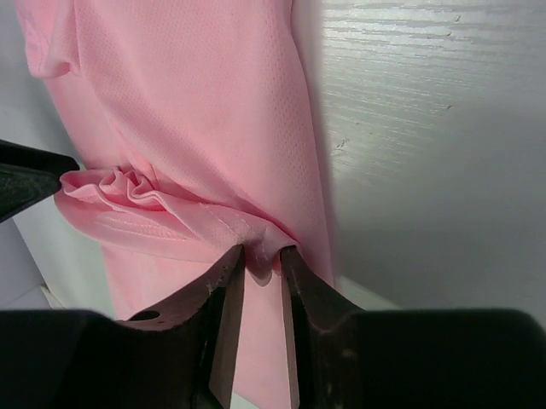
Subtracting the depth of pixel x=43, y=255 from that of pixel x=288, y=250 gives -49 cm.
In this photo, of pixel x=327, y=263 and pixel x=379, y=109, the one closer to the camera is pixel x=379, y=109.
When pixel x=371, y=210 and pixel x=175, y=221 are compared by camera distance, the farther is pixel x=175, y=221.
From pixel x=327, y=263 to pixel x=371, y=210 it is 3 cm.
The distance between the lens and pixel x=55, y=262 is 57 cm.
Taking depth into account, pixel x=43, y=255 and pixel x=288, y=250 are 66 cm apart.
